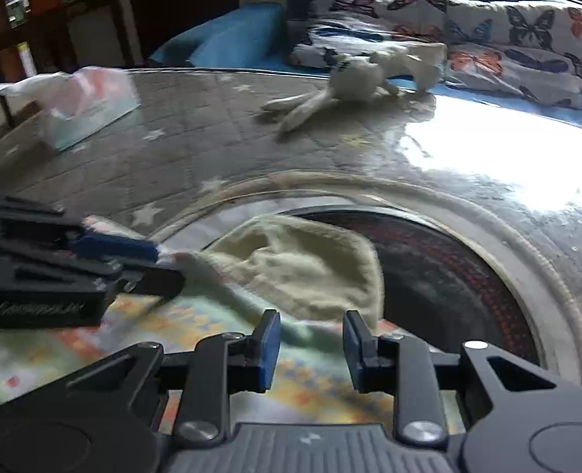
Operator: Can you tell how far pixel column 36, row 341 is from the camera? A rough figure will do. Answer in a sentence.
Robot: Along the camera's viewing axis, pixel column 36, row 341 is 19 cm out.
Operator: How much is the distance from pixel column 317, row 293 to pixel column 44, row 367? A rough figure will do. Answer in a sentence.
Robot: Taking depth into account, pixel column 317, row 293 and pixel column 44, row 367 are 17 cm apart.
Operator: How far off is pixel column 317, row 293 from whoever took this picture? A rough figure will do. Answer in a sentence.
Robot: The range from the camera to pixel column 317, row 293 is 22 cm.
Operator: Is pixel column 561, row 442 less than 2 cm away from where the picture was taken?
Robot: Nope.
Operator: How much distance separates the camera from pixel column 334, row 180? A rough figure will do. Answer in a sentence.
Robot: In this image, the depth of pixel column 334, row 180 is roughly 30 cm.
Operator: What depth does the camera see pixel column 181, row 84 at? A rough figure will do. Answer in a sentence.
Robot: From the lens, pixel column 181, row 84 is about 50 cm away.
